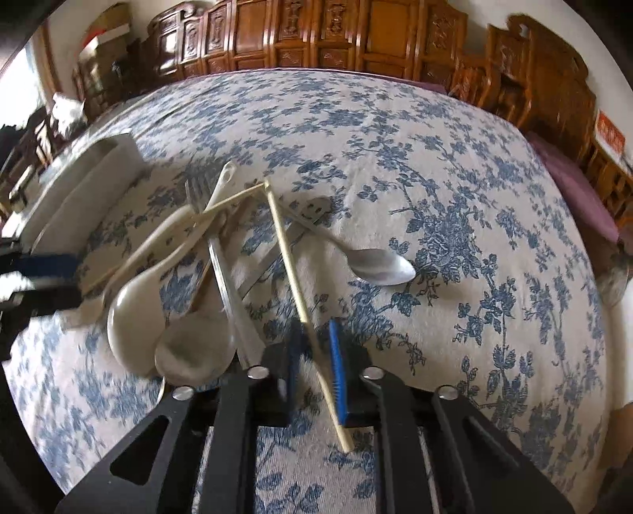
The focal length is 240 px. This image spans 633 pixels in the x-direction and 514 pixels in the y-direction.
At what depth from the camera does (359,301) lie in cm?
13.8

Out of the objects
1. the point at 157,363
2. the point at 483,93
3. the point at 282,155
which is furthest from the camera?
the point at 483,93

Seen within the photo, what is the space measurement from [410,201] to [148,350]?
0.213 meters

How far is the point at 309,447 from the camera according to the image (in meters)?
0.096

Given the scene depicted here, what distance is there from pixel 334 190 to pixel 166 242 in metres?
0.141

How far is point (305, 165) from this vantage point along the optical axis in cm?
20.9

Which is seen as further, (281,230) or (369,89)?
(369,89)

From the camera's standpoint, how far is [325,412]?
0.348 ft

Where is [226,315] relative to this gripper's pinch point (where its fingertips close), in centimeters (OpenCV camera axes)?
(-5.2, -0.8, 0.4)

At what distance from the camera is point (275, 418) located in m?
0.063

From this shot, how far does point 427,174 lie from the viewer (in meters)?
0.206

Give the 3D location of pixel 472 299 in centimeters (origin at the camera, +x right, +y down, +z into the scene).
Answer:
(10.5, 2.1, 13.6)

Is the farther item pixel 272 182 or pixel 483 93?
pixel 483 93

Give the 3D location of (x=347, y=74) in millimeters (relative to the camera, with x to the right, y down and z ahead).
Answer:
(74, -433, 419)

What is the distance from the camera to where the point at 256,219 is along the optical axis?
0.174 metres

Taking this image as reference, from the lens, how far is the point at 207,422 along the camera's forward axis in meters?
0.060

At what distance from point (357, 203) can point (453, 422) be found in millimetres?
161

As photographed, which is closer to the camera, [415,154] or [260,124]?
[415,154]

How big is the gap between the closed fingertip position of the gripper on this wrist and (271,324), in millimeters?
26

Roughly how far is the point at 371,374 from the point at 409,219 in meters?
0.130

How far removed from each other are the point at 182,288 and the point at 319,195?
0.404 feet

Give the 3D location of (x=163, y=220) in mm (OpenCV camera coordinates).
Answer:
(-131, -41, 179)

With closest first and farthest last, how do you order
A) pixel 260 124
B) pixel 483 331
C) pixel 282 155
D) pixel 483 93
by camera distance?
pixel 483 331 → pixel 282 155 → pixel 260 124 → pixel 483 93

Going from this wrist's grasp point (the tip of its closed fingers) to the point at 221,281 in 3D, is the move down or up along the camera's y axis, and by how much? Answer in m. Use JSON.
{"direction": "up", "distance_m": 0.028}

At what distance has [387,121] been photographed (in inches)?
10.59

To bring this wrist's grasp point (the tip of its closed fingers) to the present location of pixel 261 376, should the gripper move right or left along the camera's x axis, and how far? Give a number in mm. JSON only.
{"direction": "left", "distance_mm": 19}

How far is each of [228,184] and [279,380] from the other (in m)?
0.157
